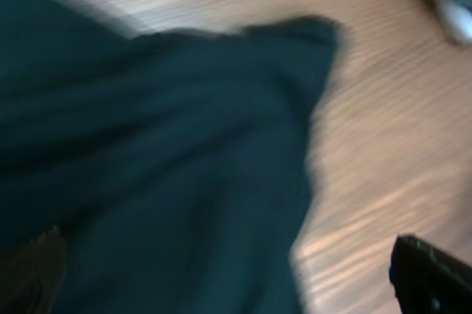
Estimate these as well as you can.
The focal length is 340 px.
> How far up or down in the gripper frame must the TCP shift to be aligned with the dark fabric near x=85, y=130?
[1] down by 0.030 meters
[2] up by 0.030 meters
1
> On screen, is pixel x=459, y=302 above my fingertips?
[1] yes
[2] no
2
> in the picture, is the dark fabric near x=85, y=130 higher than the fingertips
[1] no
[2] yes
2
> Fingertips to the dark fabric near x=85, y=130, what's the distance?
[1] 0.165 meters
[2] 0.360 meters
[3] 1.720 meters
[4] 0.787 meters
1
